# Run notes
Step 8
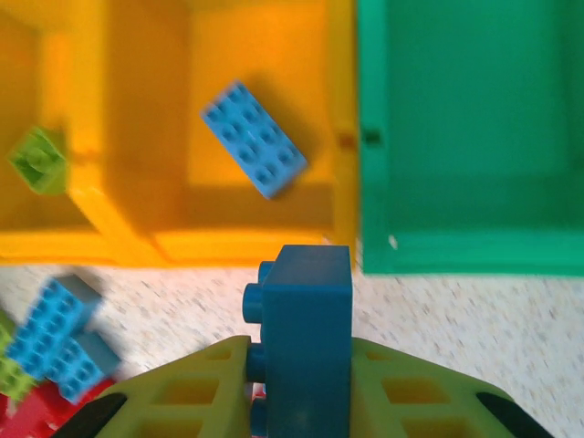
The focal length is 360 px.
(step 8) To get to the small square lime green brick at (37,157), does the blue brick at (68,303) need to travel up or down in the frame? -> Up.
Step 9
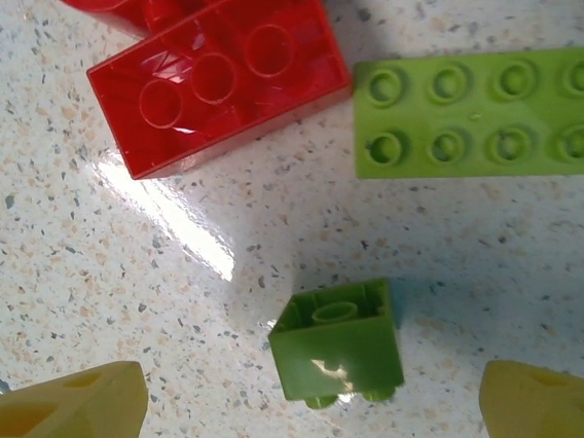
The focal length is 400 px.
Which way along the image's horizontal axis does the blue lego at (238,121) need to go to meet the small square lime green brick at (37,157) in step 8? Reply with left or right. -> Left.
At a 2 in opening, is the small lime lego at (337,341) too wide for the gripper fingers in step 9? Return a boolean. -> False
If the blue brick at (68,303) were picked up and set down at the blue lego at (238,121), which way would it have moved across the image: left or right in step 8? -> Right.
